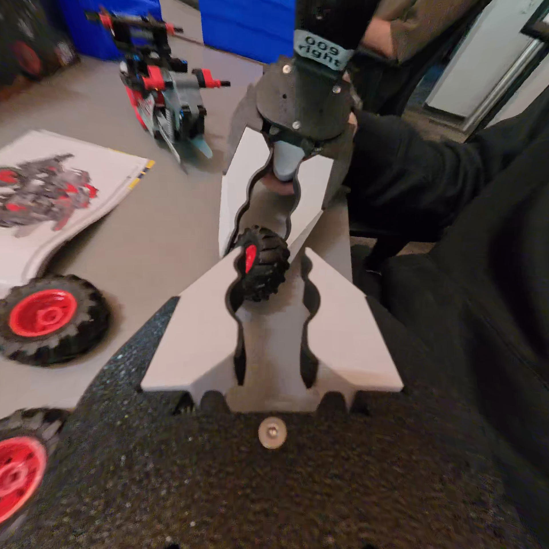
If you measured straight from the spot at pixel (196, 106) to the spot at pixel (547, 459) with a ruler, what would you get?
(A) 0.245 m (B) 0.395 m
B
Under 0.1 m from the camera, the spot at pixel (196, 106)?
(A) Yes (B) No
B
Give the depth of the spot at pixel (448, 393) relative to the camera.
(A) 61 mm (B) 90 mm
A
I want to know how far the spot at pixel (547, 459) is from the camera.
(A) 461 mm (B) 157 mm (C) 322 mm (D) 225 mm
B
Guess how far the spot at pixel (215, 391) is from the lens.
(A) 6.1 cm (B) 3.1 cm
A
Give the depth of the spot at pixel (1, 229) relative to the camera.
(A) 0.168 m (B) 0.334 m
A
